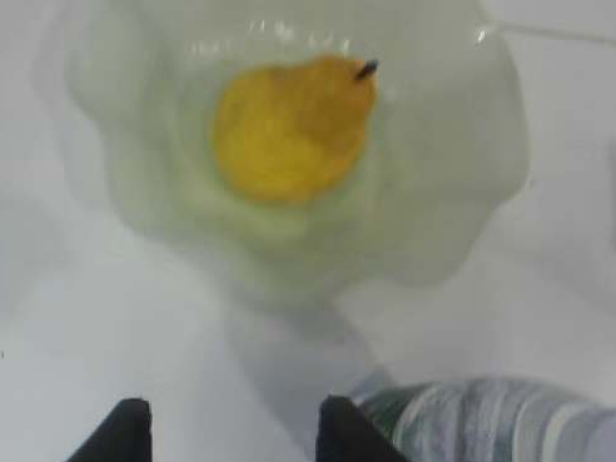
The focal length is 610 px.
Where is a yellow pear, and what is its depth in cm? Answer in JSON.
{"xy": [293, 127], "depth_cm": 27.0}
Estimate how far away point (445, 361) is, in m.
0.316
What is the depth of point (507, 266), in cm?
33.8
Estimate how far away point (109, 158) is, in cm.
31.6
